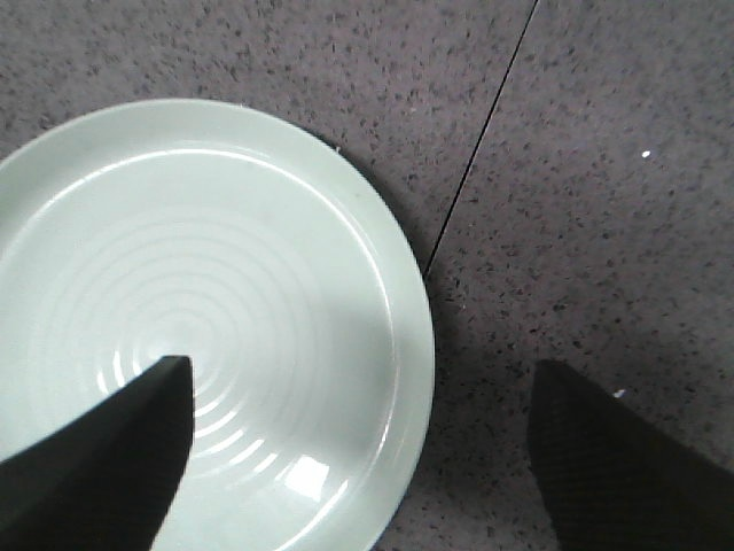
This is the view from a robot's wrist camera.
> How far should you strafe to line up with the plate?
About 2.6in left.
> Along the approach direction, how far must the gripper still advance to reach the plate?
4.5in forward.
